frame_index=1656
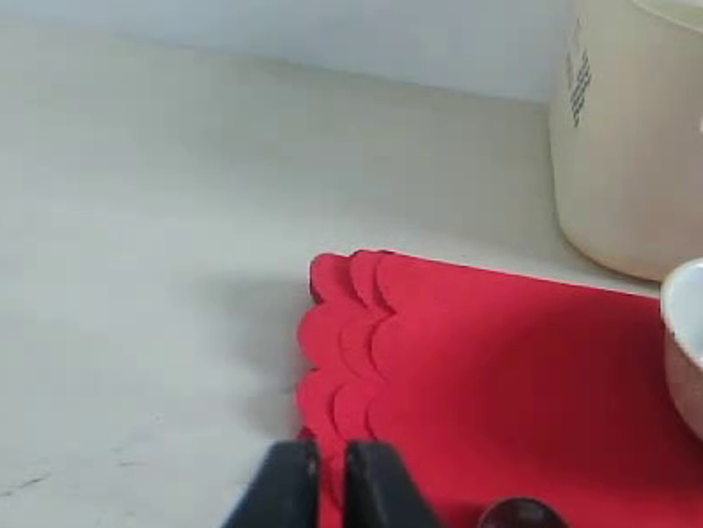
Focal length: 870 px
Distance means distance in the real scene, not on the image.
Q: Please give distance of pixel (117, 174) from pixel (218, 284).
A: 0.115 meters
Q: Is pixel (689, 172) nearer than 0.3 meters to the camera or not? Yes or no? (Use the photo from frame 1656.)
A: No
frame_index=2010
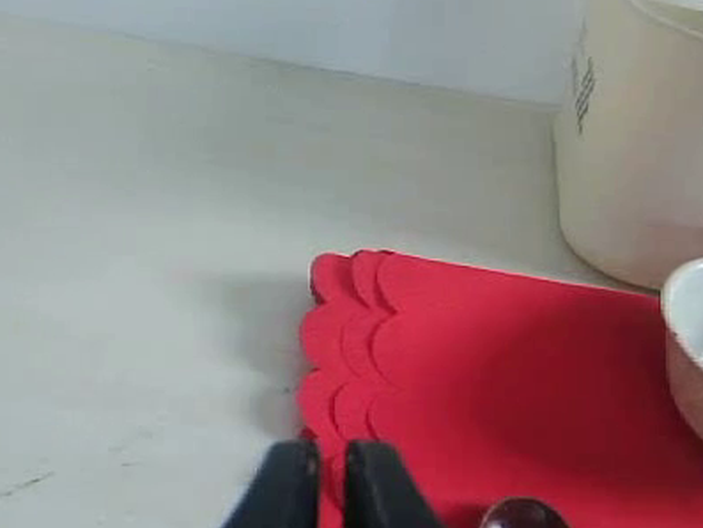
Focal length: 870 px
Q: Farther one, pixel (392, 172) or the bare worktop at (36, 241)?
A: Pixel (392, 172)
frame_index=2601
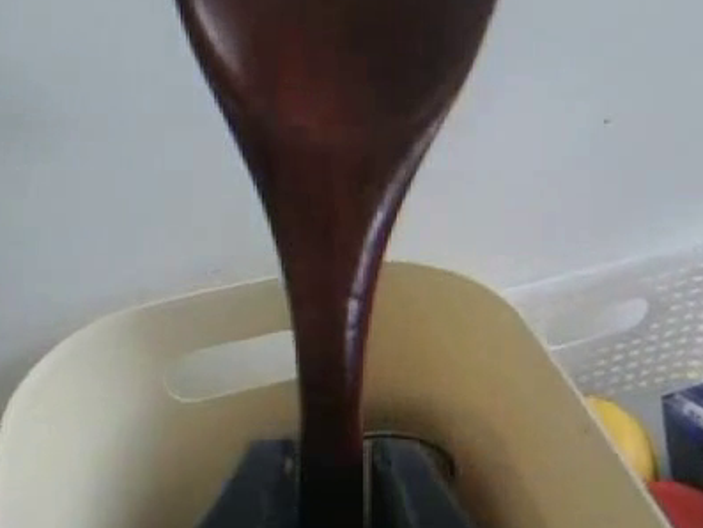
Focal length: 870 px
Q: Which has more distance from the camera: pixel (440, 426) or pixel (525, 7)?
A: Pixel (440, 426)
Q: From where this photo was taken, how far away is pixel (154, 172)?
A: 0.286 meters
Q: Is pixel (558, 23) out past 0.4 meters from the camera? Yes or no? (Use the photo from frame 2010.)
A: Yes
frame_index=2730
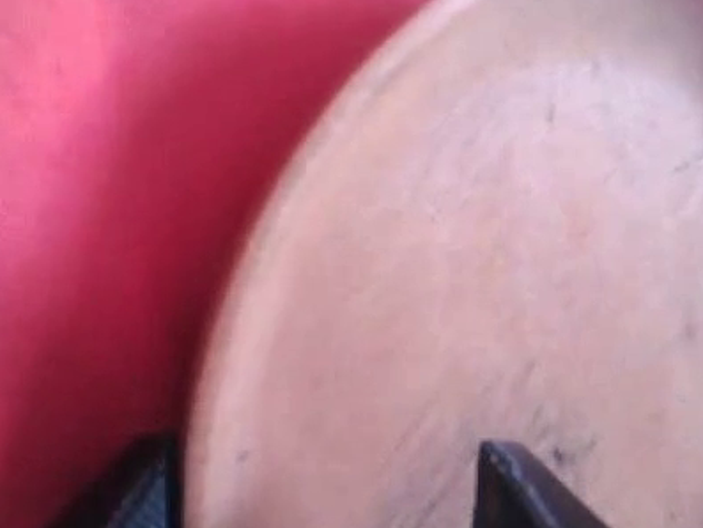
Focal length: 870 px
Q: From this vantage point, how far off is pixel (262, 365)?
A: 0.118 meters
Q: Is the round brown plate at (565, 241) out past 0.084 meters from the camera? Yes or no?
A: Yes
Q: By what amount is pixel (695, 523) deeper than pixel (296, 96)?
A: 0.055 meters
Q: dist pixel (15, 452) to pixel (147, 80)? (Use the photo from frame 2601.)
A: 0.121 meters
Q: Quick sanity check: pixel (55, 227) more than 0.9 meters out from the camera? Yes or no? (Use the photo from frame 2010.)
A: No
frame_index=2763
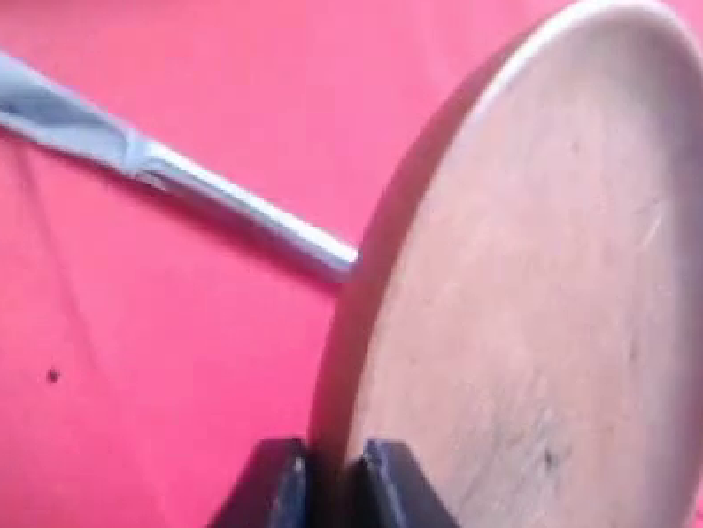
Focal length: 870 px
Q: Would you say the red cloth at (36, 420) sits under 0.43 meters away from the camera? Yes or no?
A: Yes
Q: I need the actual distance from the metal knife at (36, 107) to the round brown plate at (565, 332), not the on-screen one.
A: 0.136 meters
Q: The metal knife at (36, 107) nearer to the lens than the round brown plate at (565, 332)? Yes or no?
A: No
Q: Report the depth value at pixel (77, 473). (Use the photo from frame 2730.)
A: 0.115 meters
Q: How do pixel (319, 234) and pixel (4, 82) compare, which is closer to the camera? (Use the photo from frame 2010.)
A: Pixel (319, 234)
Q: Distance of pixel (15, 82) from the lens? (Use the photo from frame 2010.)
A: 0.573 meters
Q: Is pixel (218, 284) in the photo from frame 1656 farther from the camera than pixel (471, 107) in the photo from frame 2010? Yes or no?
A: No
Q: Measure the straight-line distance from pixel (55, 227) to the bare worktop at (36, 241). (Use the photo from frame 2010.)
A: 0.016 meters
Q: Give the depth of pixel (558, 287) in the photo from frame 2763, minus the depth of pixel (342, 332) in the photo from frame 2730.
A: 0.048 meters
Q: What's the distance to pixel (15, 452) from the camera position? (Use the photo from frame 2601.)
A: 0.265 meters
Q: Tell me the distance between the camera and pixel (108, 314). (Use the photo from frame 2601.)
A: 0.313 meters
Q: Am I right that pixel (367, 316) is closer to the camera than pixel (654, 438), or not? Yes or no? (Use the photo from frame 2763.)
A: Yes
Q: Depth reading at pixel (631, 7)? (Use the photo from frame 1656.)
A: 0.427 meters
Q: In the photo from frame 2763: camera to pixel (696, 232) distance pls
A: 0.215 meters
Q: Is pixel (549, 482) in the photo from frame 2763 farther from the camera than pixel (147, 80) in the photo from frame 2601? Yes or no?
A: No
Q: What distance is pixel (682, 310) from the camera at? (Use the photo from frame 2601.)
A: 0.428 meters
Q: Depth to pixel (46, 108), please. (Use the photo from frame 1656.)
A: 0.550 meters
